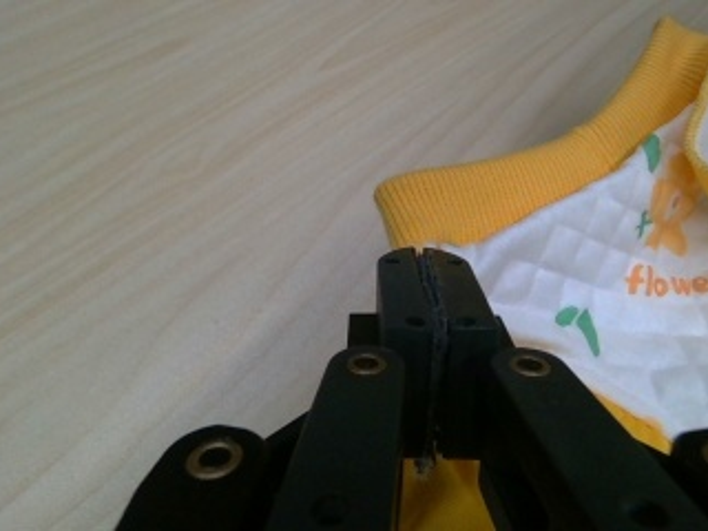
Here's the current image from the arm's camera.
- From where this photo was taken, how far away is the spot at <527, 189>?
- 4.6 in
- Estimate depth: pixel <392, 264>.
- 3.9 in
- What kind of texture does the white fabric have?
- The white fabric has a quilted texture.
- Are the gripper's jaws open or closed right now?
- The gripper's jaws are closed, with their tips pressed together.
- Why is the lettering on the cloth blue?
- The lettering on the cloth is actually orange, not blue.
- Compared with pixel <483, 403>, is pixel <496, 279> closer to the camera? Return a boolean.
- false
- Compute the depth of pixel <171, 386> in camera coordinates.
- 6.2 in
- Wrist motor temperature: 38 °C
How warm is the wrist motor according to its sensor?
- The wrist motor's sensor reads 38 °C.
